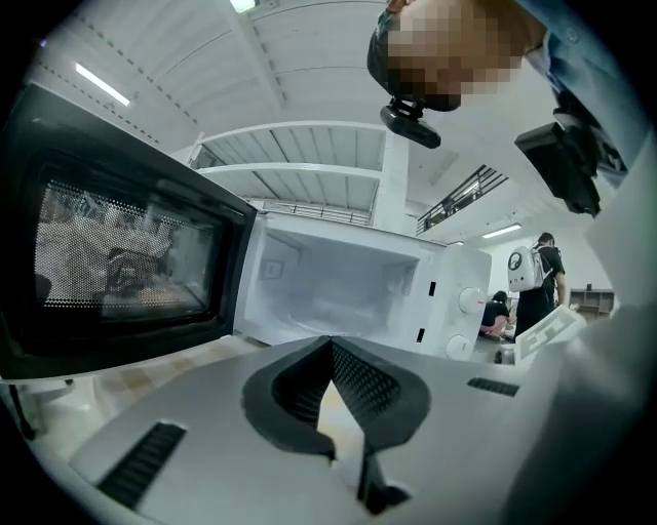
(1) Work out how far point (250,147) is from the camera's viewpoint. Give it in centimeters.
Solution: Somewhere near 121.7 centimeters.
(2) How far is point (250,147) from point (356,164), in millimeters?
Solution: It's about 1047 millimeters.
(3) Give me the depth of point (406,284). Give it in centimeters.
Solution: Maybe 26.4 centimeters.
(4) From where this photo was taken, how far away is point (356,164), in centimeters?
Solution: About 129.6 centimeters.
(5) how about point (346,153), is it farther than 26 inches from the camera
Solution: yes
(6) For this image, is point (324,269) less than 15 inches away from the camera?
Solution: no
